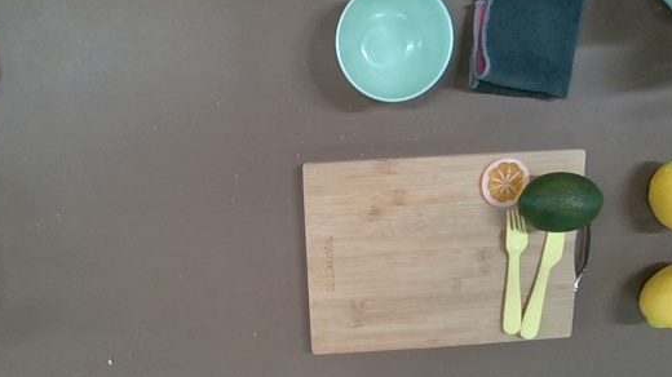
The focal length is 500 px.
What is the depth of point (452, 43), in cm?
50.4
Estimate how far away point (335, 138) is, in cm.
57.8
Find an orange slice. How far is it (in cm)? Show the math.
Pixel: (504, 177)
Endpoints: (491, 202), (515, 159)
Size in the image = sqrt((515 - 491)^2 + (202 - 159)^2) = 49 px
Real size ≈ 5.7 cm
Depth = focal length * real size / size in the image = 500 * 5.7 / 49 = 58.2 cm
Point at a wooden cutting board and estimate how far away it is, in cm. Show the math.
Pixel: (406, 254)
Endpoints: (443, 156), (452, 345)
Size in the image = sqrt((452 - 443)^2 + (345 - 156)^2) = 189 px
Real size ≈ 23.9 cm
Depth = focal length * real size / size in the image = 500 * 23.9 / 189 = 63.2 cm
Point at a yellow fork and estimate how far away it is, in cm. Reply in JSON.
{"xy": [516, 225], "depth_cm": 58.3}
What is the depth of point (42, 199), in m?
0.59
